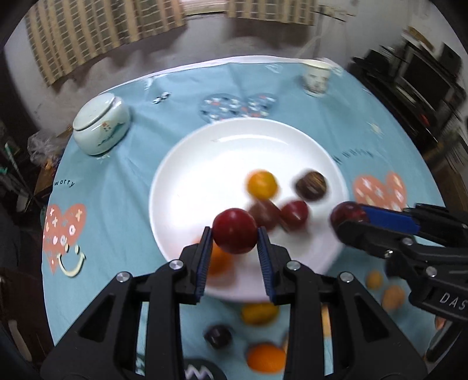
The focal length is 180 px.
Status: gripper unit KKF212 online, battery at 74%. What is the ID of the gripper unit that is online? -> The gripper unit's ID is KKF212.
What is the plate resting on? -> A table with a blue patterned cloth
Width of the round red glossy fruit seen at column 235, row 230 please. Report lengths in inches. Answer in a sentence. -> I'd say 1.2 in.
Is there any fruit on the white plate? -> Yes, there are several pieces of round fruit on the plate.
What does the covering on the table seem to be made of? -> It seems to be made of fabric or a thin, flexible plastic.
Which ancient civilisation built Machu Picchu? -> Machu Picchu was built by the Inca.
